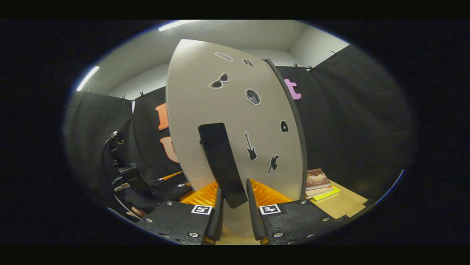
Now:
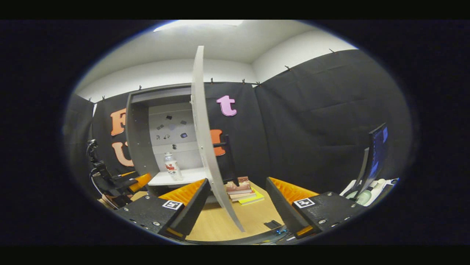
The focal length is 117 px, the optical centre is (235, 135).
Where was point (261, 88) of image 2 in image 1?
[317, 72]
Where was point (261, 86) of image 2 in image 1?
[315, 70]
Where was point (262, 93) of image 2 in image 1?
[319, 77]
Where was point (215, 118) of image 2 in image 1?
hidden
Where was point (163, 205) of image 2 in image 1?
on the gripper
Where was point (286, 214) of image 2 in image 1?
on the gripper
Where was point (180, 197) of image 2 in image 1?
on the gripper
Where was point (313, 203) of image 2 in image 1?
on the gripper
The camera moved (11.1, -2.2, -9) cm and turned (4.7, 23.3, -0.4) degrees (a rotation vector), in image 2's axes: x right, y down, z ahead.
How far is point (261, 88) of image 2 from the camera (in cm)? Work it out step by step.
In image 1: (317, 72)
Lens distortion: too large to triangulate
Estimated depth: about 120.9 cm
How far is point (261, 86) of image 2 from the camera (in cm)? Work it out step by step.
In image 1: (315, 70)
Lens distortion: too large to triangulate
Estimated depth: about 122.2 cm
